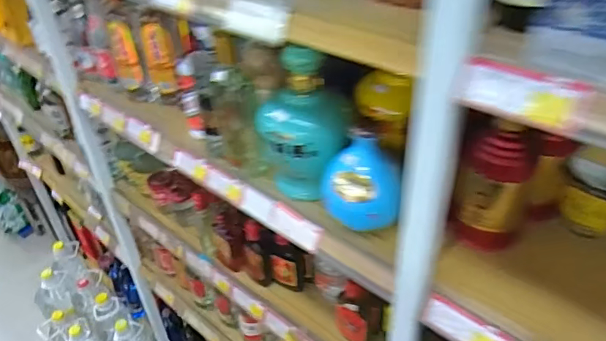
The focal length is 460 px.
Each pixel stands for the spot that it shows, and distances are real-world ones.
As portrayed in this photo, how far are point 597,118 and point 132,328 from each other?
1650 millimetres

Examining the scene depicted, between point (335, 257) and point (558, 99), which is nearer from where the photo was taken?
point (558, 99)

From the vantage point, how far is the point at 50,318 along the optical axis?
1758 millimetres

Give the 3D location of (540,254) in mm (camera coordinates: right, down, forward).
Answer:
(334, 118, 654)

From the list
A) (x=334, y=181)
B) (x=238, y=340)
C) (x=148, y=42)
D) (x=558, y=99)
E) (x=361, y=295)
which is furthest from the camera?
(x=238, y=340)

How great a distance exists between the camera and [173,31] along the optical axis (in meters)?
0.860

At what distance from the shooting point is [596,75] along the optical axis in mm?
323

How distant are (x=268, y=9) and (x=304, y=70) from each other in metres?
0.120

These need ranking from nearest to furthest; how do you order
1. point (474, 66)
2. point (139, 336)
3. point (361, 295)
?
point (474, 66)
point (361, 295)
point (139, 336)

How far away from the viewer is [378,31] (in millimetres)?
447

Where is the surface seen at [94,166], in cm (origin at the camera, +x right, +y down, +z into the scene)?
(-51.9, -1.0, 115.4)

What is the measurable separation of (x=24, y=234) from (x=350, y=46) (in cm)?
246.8

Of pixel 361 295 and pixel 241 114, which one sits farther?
pixel 361 295

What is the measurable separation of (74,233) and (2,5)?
1124 mm

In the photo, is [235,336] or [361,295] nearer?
[361,295]

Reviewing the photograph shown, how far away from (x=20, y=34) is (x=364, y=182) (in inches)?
40.99

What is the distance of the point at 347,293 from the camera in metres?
0.793

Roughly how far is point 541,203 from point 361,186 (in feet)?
0.850

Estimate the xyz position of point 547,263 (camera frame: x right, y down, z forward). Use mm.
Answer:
(342, 130, 651)

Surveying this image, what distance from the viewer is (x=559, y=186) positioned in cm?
61.4

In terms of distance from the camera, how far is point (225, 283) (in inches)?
38.42

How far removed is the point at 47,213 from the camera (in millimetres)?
2038

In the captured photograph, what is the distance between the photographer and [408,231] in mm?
504
